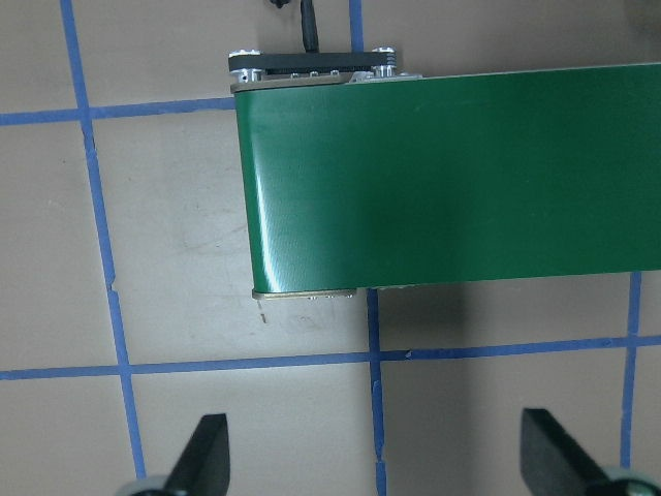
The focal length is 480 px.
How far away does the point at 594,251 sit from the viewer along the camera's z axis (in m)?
0.355

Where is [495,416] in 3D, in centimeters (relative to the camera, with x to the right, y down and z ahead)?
(15.6, 16.1, 46.3)

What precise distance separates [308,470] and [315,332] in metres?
0.146

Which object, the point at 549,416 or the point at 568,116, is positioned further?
the point at 568,116

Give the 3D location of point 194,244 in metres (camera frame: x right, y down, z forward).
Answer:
(-0.125, -0.005, 0.434)

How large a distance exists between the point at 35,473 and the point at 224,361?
0.234 metres

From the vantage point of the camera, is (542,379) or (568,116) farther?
(542,379)

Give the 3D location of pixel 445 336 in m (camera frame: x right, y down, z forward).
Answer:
(0.105, 0.081, 0.447)

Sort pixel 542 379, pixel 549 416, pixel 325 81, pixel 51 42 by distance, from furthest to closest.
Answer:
pixel 542 379
pixel 51 42
pixel 325 81
pixel 549 416

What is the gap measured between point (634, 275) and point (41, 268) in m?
0.542

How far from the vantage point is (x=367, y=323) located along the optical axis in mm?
446

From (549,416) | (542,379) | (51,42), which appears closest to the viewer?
(549,416)

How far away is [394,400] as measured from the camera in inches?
18.15

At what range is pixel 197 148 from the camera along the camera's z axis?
1.366 ft

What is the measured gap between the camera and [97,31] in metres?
0.398

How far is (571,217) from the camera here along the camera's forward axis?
0.353 m

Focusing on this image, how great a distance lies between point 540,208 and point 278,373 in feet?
0.899

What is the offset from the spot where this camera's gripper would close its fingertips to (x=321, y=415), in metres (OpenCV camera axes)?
(-0.024, 0.104, 0.305)

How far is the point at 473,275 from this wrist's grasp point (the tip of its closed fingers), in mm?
223

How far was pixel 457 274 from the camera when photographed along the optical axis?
1.179 feet

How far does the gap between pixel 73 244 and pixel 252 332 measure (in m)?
0.181

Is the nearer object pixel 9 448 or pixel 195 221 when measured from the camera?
pixel 195 221

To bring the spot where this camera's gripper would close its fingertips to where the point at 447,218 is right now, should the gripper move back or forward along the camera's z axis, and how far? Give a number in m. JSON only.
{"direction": "forward", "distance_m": 0.194}

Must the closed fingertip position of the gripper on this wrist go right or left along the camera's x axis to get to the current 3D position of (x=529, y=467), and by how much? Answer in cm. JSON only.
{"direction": "right", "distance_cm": 4.5}

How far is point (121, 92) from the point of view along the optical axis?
40.8cm

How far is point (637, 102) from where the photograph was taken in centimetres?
33.8

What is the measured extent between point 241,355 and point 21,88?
303 mm
